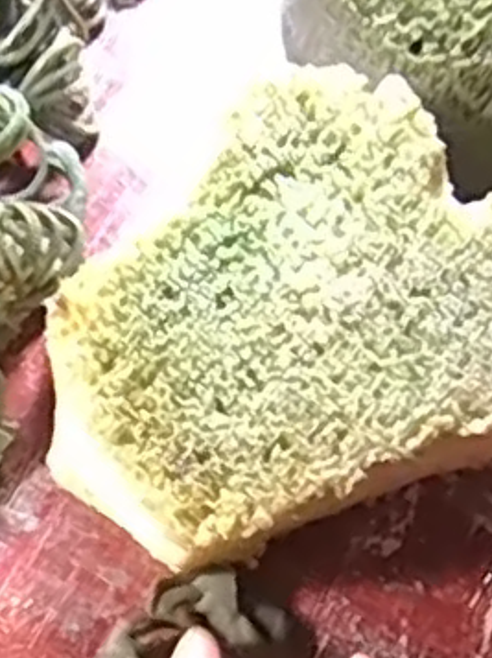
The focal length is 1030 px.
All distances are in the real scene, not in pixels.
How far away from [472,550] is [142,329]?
0.095 metres

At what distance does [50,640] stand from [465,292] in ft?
0.397

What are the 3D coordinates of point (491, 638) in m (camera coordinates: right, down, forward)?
(0.057, 0.071, 0.234)

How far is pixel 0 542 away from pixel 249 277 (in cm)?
8.6

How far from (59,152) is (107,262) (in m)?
0.057

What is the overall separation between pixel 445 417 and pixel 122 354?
6.9 cm

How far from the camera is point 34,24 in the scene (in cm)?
28.2

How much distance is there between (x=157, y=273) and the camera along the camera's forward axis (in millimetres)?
225

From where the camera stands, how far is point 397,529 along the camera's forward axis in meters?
0.245

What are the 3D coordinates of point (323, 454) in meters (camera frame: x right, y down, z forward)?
(0.016, 0.026, 0.208)

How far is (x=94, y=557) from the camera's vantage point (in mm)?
239

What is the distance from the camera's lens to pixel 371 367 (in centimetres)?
21.7

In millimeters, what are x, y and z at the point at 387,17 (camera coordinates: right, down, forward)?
(35, -76, 262)

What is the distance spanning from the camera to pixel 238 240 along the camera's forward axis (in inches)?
9.06

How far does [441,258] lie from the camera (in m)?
0.229

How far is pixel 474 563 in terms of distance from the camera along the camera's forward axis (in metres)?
0.241

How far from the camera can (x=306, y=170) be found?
0.241m
